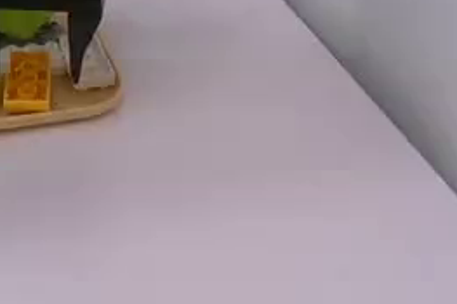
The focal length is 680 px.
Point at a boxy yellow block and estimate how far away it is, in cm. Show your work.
Location: (30, 68)
Edges: (6, 81), (49, 81)
Apparent span = 49 - 6 = 43 px
True span ≈ 3.2 cm
Depth = focal length · true span / apparent span = 680 · 3.2 / 43 = 50.6 cm
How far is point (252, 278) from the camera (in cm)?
41.1
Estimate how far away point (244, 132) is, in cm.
50.9
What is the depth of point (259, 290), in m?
0.41
